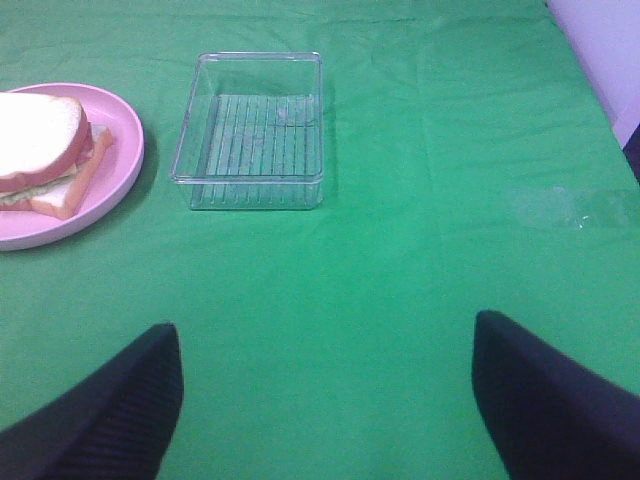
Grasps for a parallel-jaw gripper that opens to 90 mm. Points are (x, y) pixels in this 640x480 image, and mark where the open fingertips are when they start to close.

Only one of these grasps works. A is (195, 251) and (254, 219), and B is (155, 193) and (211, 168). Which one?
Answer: B

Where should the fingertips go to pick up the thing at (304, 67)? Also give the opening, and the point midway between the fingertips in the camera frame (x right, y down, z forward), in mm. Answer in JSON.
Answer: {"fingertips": [[174, 129], [212, 138]], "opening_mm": 42, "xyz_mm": [-127, -88, 502]}

